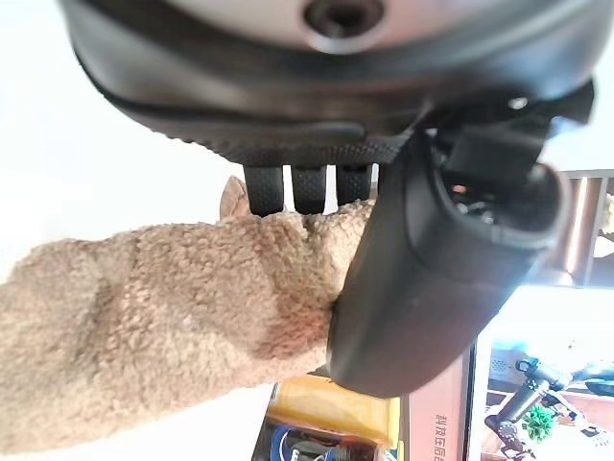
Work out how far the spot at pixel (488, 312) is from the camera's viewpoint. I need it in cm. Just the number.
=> 6.4
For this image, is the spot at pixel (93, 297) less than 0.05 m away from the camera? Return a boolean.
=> False
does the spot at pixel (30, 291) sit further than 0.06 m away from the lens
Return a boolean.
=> True
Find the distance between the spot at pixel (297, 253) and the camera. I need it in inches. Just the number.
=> 4.3
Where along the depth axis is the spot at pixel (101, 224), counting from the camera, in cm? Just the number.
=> 22.2
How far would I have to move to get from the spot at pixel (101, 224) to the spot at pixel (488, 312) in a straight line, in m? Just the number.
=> 0.261
